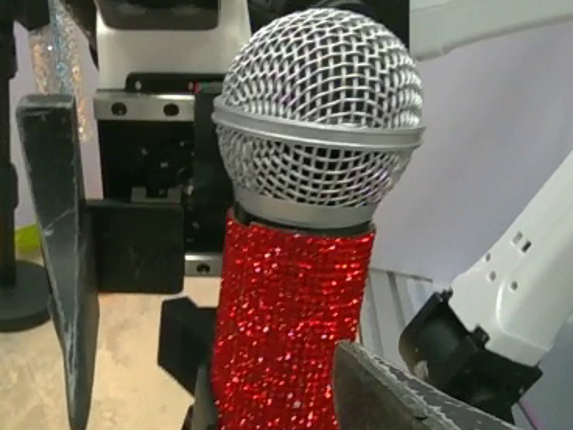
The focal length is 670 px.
Q1. Which is nearer in depth, the surface at (296, 144) or the surface at (24, 391)?
A1. The surface at (296, 144).

Q2. Distance of the surface at (295, 320) from the lens?
A2. Approx. 18.7 cm.

Q3. dist the surface at (365, 184) to the surface at (56, 130)?
A3. Approx. 11.6 cm.

Q4. How far is the surface at (24, 391) to the surface at (296, 144)?
A4. Approx. 45.9 cm.

Q5. What's the distance to the surface at (527, 27) from the camera position?
A5. Approx. 35.7 cm.

